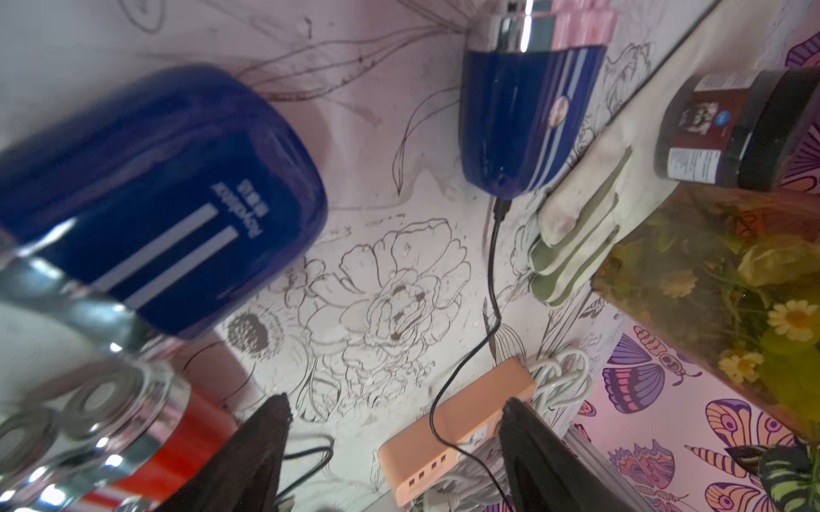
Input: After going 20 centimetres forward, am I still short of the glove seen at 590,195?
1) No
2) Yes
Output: 1) No
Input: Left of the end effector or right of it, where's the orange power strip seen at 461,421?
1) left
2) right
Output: 2) right
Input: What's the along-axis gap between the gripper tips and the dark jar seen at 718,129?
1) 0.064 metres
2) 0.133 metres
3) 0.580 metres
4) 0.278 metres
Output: 2) 0.133 metres
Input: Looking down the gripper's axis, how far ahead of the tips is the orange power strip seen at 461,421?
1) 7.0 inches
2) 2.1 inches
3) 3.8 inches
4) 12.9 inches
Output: 3) 3.8 inches
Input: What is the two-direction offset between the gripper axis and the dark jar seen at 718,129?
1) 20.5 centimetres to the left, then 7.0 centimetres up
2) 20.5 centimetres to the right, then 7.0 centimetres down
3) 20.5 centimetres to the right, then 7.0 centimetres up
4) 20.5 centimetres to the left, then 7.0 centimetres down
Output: 3) 20.5 centimetres to the right, then 7.0 centimetres up
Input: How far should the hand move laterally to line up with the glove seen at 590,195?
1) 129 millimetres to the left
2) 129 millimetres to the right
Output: 2) 129 millimetres to the right
